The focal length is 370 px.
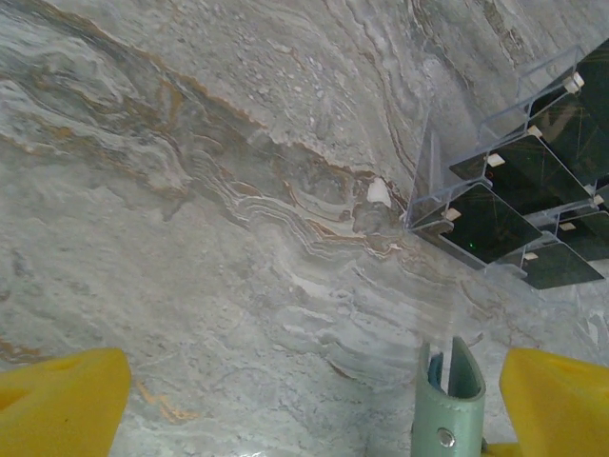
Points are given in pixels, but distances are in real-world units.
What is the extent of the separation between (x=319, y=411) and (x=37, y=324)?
14.2 centimetres

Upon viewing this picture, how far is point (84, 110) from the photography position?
15.0 centimetres

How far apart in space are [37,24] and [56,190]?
65 mm

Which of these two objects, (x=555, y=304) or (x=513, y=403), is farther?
(x=555, y=304)

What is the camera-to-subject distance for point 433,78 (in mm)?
287

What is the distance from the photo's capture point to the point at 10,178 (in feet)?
0.444

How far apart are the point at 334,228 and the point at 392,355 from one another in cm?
9.2

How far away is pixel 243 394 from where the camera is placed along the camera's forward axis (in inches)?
7.09

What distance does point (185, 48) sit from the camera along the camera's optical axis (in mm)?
176

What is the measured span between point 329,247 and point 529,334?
24.4 cm

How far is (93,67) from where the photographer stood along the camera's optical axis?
0.153 m

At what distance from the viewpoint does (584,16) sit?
0.488 m

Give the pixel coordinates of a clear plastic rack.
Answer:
(425, 182)

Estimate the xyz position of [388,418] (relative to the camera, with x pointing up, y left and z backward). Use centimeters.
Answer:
(-11.9, -5.0, -23.3)

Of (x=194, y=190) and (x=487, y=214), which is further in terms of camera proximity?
(x=487, y=214)

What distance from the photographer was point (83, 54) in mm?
152

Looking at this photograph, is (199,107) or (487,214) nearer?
(199,107)

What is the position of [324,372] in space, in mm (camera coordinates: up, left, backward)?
(-80, -8, -208)
